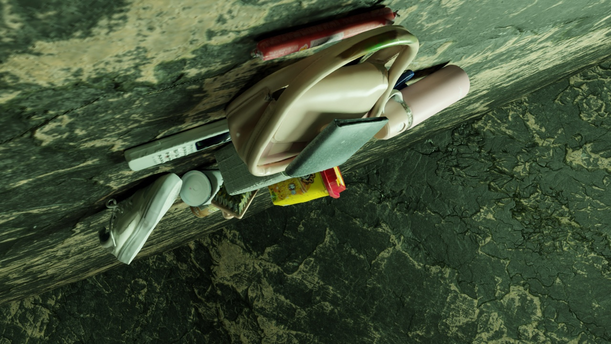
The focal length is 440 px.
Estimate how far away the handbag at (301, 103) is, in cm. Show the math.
Edges: (234, 147), (418, 43)
Real size parallel to the image plane: about 23.9 cm
Size in the image = sqrt((418 - 234)^2 + (147 - 43)^2) = 211 px
Distance = focal length * real size / size in the image = 440 * 23.9 / 211 = 49.8 cm
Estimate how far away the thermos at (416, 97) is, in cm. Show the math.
Edges: (374, 136), (469, 80)
Real size parallel to the image plane: about 18.7 cm
Size in the image = sqrt((469 - 374)^2 + (136 - 80)^2) = 110 px
Distance = focal length * real size / size in the image = 440 * 18.7 / 110 = 74.8 cm
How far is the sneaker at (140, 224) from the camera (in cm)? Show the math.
Edges: (173, 173), (115, 256)
Real size parallel to the image plane: about 18.3 cm
Size in the image = sqrt((173 - 115)^2 + (256 - 173)^2) = 101 px
Distance = focal length * real size / size in the image = 440 * 18.3 / 101 = 79.7 cm
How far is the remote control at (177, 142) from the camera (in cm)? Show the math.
Edges: (127, 161), (228, 129)
Real size parallel to the image plane: about 13.8 cm
Size in the image = sqrt((228 - 127)^2 + (161 - 129)^2) = 106 px
Distance = focal length * real size / size in the image = 440 * 13.8 / 106 = 57.3 cm
